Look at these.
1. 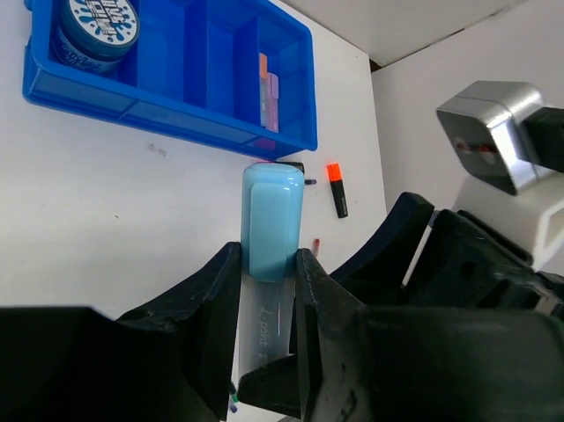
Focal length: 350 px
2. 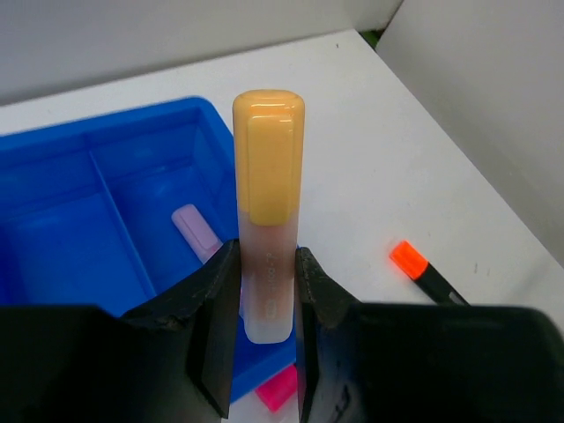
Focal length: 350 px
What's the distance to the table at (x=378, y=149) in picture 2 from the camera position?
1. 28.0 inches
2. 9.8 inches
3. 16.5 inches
3

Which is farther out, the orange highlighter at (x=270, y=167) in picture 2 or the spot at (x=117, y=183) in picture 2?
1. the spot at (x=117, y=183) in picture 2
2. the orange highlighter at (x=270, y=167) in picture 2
1

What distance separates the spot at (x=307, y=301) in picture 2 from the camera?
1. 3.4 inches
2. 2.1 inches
1

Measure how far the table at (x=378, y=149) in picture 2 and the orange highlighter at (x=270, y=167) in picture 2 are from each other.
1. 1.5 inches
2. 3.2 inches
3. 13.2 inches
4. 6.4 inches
3

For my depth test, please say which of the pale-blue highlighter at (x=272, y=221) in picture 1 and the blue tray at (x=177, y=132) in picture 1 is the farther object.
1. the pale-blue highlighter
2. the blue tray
2

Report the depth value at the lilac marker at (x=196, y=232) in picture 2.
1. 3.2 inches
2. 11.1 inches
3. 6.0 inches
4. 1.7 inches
2

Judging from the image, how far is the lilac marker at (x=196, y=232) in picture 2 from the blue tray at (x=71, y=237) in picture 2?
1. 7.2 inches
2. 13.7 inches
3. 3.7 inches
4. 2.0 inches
3

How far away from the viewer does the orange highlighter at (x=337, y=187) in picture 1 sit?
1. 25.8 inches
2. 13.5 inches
1

